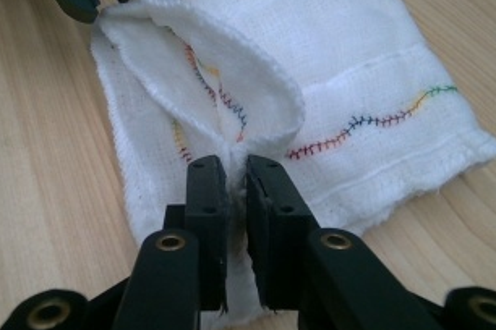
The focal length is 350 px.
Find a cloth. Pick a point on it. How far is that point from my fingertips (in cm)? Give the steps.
Where the fingertips would meet: at (231, 180), depth ≈ 11.2 cm
Cloth: at (268, 60), depth ≈ 10.6 cm
Ahead = object depth − fingertip depth = 10.6 − 11.2 = -0.6 cm
Right of the fingertips ≈ 1.1 cm
Down from the fingertips ≈ -3.7 cm
Total distance = √(ahead² + right² + down²) = √((-0.6)² + 1.1² + (-3.7)²) = 3.9 cm
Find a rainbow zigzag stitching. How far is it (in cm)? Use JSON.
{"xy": [389, 120], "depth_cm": 12.8}
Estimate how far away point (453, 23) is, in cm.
19.2
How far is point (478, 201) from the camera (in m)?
0.140
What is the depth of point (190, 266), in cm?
6.1
